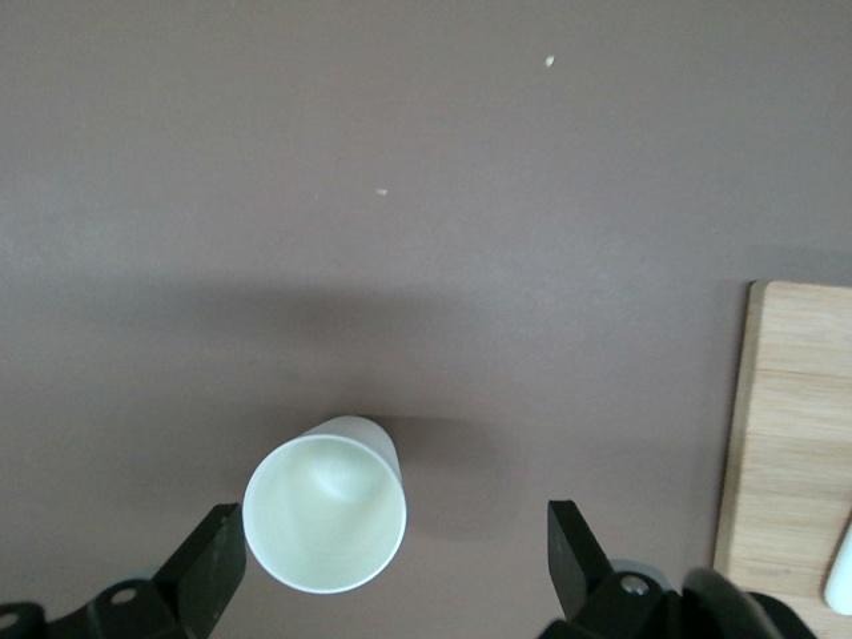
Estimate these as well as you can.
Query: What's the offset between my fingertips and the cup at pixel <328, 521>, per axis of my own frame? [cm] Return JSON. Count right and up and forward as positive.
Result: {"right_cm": -4.5, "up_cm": -6.8, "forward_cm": 12.2}
